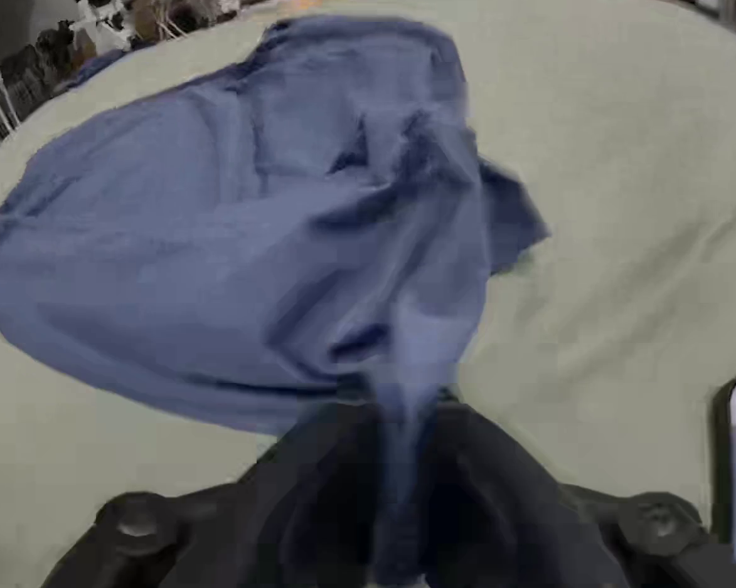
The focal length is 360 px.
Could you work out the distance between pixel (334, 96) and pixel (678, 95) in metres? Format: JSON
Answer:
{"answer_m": 0.311}
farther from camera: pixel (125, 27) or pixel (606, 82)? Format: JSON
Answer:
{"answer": "pixel (125, 27)"}
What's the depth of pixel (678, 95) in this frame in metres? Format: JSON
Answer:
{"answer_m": 0.201}
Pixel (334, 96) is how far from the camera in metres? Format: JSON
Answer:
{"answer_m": 0.231}
